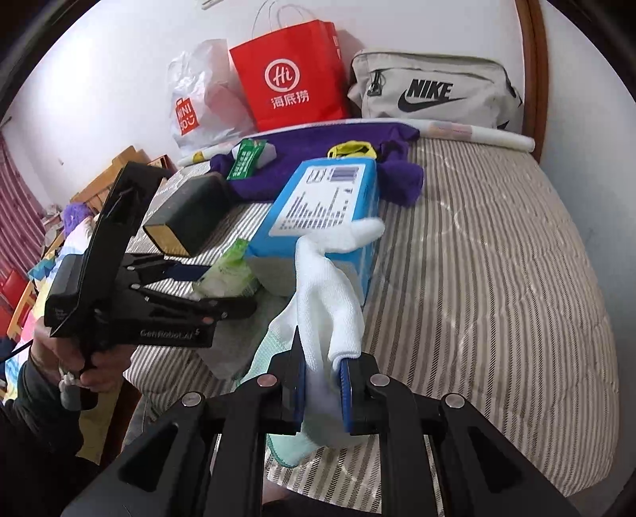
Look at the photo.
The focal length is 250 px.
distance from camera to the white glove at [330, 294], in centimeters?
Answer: 10.9 centimeters
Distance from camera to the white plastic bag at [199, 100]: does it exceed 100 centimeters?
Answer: no
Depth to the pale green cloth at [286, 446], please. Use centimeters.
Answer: 10.5 centimeters
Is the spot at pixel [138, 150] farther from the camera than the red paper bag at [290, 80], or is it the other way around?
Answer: the spot at pixel [138, 150]
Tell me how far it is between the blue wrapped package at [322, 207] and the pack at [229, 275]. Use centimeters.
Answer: 10.6 centimeters
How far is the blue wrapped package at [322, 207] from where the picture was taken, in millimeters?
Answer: 196 millimeters
